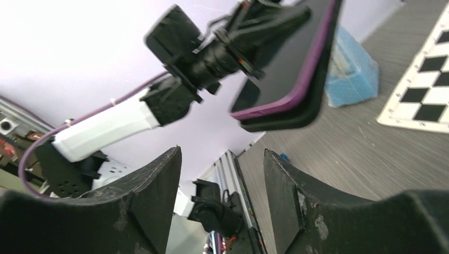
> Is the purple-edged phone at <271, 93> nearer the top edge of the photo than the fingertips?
yes
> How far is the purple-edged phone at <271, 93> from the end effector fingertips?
about 0.057 metres
